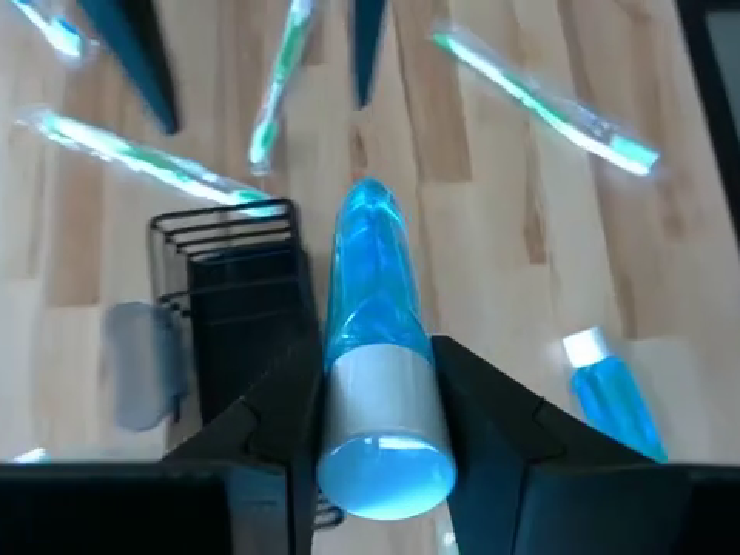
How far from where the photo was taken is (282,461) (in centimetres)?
5.8

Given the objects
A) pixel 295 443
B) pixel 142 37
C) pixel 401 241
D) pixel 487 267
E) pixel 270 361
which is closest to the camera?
pixel 295 443

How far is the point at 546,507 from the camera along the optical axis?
58mm

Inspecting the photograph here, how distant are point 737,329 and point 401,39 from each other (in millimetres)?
317

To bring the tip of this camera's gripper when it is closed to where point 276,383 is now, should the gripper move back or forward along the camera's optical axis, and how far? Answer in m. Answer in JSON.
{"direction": "back", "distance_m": 0.029}

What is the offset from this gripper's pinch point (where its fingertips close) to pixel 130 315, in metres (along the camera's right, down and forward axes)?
(-0.115, -0.002, 0.118)

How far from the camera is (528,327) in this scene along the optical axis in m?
0.35

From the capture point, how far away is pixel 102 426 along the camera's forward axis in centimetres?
30.1

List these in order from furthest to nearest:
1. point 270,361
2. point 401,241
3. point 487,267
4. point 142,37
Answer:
1. point 487,267
2. point 270,361
3. point 142,37
4. point 401,241

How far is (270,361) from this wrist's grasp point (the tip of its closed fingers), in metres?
0.22

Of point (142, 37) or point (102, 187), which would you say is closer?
point (142, 37)

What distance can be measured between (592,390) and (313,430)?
29.4cm

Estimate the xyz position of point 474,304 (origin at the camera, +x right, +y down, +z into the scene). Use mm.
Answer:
(69, 18, 346)

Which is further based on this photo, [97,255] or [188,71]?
[188,71]

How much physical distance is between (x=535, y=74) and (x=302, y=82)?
17.7 cm

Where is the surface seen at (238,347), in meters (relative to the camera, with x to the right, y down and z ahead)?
(-0.085, 0.045, 0.315)

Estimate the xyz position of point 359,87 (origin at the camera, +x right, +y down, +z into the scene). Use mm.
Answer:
(-4, -60, 158)

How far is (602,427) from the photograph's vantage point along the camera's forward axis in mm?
322

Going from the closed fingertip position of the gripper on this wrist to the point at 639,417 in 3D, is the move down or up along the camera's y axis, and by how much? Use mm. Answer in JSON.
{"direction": "down", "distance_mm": 66}

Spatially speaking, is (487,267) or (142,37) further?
(487,267)

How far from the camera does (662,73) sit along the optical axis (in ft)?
1.33

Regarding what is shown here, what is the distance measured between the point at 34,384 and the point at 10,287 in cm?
6.9

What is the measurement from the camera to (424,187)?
1.188 feet

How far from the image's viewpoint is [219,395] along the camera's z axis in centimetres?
30.9

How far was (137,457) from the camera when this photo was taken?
299 millimetres

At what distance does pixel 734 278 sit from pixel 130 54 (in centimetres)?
40.2

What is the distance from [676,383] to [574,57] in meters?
0.25
